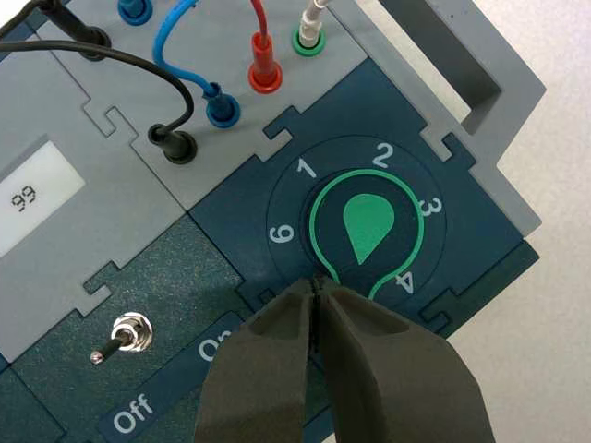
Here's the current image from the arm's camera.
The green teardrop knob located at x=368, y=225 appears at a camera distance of 13.6 cm.
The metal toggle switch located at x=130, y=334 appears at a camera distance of 14.5 cm.
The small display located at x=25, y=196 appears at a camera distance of 15.1 cm.
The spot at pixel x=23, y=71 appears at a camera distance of 15.0 cm.
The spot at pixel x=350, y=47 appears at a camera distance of 15.2 cm.
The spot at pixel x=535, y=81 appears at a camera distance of 15.2 cm.
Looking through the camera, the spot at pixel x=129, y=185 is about 15.1 cm away.
